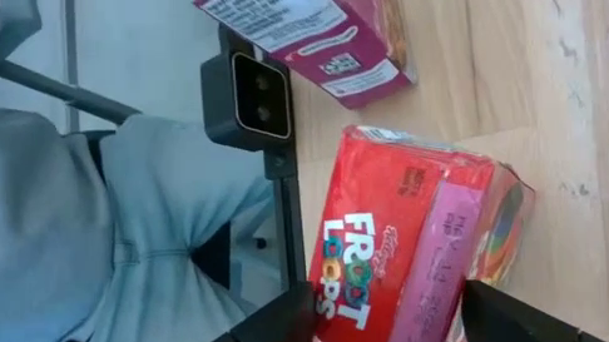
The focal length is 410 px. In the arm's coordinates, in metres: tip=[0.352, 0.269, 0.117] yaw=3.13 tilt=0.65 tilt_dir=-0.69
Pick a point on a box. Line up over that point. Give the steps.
Box: pixel (336, 39)
Going straight down, the gripper lands at: (388, 297)
Offset right in the picture: about -0.037 m
Offset up in the picture: about 0.095 m
Picture right, in the arm's axes = (cos(yaw), sin(yaw)) = (cos(3.13), sin(3.13)) = (-1.000, 0.012)
Picture up, in the arm's axes = (-sin(yaw), cos(yaw)) = (-0.012, -1.000)
Move = offset right * picture right + offset up * picture up = -0.037 * (-1.000, 0.012) + 0.095 * (-0.012, -1.000) = (0.036, -0.095) m
Goal = tip + move = (0.352, 0.269) + (0.036, -0.095) = (0.388, 0.174) m
Length of the move = sqrt(0.036^2 + (-0.095)^2) = 0.102 m
Lined up before the move (within 0.02 m)? 0.102 >= 0.02, so no
